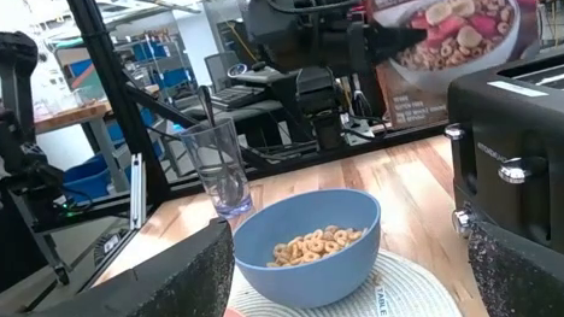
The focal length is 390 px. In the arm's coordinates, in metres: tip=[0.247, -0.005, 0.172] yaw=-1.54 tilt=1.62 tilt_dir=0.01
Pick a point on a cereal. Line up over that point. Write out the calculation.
Cereal: pixel (315, 246)
Going straight down, the gripper lands: below the image
Offset right in the image ≈ -0.043 m
Offset up in the image ≈ 0.246 m
Image right, in the arm's axes = (cos(yaw), sin(yaw)) = (cos(-1.54), sin(-1.54)) = (0.031, -1.000)
Image up, in the arm's axes = (-sin(yaw), cos(yaw)) = (1.000, 0.031)
Move = offset right × image right + offset up × image up = -0.043 × (0.031, -1.000) + 0.246 × (1.000, 0.031) = (0.245, 0.051) m
Target = tip + move = (0.247, -0.005) + (0.245, 0.051) = (0.492, 0.046) m
Distance to move = √(0.245² + 0.051²) = 0.250 m
Already lined up (within 0.02 m)? 0.250 ≥ 0.02, so no
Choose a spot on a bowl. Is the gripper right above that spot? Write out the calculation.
Bowl: pixel (309, 285)
Going straight down, the gripper lands: below the image
Offset right in the image ≈ -0.049 m
Offset up in the image ≈ 0.178 m
Image right, in the arm's axes = (cos(yaw), sin(yaw)) = (cos(-1.54), sin(-1.54)) = (0.031, -1.000)
Image up, in the arm's axes = (-sin(yaw), cos(yaw)) = (1.000, 0.031)
Move = offset right × image right + offset up × image up = -0.049 × (0.031, -1.000) + 0.178 × (1.000, 0.031) = (0.176, 0.055) m
Target = tip + move = (0.247, -0.005) + (0.176, 0.055) = (0.423, 0.050) m
Distance to move = √(0.176² + 0.055²) = 0.184 m
Lined up (within 0.02 m)? 0.184 ≥ 0.02, so no
